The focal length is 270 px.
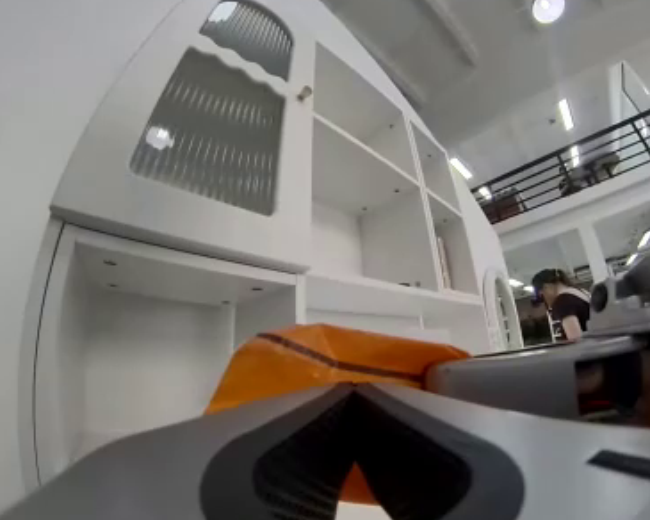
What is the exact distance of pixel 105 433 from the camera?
0.30 m

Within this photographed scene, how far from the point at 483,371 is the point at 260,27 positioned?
641 millimetres

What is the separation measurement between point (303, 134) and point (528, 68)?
430.8 centimetres

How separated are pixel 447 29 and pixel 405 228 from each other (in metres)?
3.49

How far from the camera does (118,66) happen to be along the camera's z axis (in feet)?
0.77

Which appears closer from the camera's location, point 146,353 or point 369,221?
point 146,353

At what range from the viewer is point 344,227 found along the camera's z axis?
801 mm

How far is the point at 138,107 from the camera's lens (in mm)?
250

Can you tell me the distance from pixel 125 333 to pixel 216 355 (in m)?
0.16

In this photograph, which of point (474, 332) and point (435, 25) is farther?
point (435, 25)

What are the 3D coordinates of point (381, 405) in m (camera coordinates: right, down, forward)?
(0.019, 0.050, 0.085)

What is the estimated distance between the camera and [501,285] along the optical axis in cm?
189.9

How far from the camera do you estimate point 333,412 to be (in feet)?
0.30

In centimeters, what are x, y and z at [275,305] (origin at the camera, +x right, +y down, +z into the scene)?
(-7.1, 6.5, 37.7)

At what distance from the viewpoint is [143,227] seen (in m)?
0.24

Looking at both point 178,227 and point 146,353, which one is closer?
point 178,227

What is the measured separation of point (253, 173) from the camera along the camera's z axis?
0.34m
